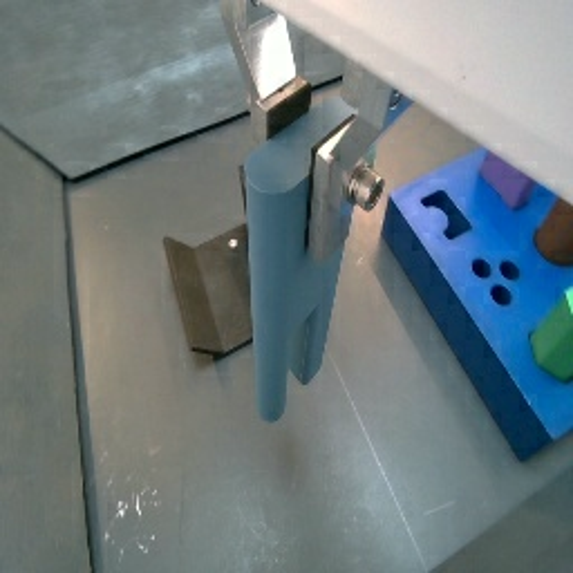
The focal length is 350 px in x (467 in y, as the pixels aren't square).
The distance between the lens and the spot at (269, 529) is 295 millimetres.
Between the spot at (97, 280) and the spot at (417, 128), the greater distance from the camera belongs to the spot at (417, 128).
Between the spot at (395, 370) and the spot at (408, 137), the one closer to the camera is the spot at (395, 370).
